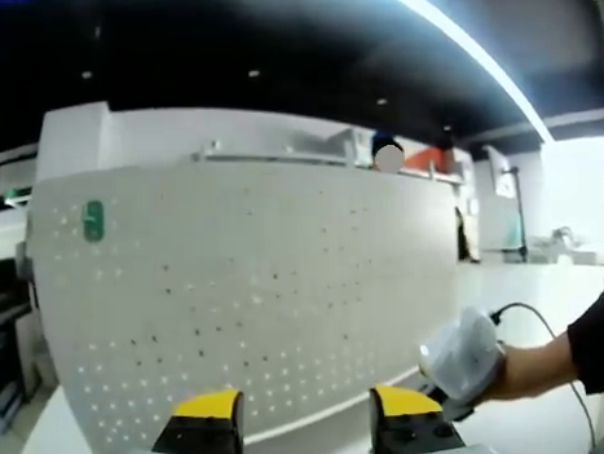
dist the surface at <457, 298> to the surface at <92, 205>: 0.66 meters
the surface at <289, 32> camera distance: 1.95 meters
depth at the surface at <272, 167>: 0.34 meters
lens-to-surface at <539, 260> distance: 2.25 meters
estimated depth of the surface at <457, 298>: 0.52 meters
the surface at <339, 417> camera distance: 0.34 meters
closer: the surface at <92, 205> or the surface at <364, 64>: the surface at <92, 205>
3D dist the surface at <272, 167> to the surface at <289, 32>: 2.29 meters
